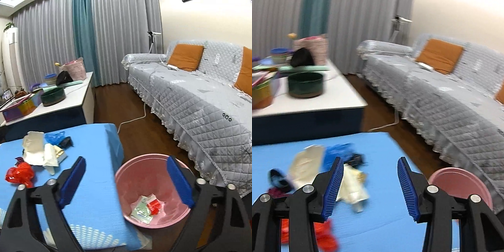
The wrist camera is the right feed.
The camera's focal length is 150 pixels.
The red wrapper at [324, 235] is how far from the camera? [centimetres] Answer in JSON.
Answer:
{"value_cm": 18.2}
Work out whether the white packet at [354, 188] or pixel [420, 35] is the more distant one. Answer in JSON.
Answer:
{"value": "pixel [420, 35]"}
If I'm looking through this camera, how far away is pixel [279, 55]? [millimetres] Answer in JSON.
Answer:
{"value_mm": 657}
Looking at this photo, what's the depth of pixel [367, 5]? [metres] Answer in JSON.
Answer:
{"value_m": 1.703}
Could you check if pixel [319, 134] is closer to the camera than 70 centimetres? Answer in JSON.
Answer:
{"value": true}
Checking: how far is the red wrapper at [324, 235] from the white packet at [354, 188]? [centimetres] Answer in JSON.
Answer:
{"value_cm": 10.9}
